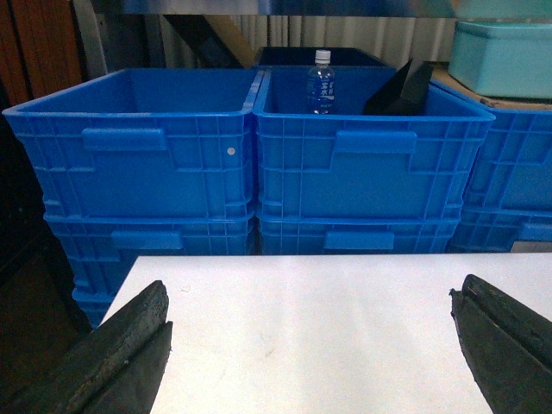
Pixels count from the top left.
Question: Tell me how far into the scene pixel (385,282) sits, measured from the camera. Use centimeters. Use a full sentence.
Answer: In this image, the depth of pixel (385,282) is roughly 48.2 cm.

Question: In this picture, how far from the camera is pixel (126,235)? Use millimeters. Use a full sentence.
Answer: From where the picture was taken, pixel (126,235) is about 515 mm away.

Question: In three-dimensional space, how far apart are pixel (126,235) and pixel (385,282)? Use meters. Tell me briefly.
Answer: Pixel (126,235) and pixel (385,282) sit about 0.380 m from each other.

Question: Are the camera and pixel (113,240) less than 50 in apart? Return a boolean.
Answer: True

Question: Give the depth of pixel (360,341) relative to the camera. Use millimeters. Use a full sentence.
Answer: In this image, the depth of pixel (360,341) is roughly 397 mm.

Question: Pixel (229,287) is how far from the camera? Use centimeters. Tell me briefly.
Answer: The z-distance from the camera to pixel (229,287) is 47.1 cm.

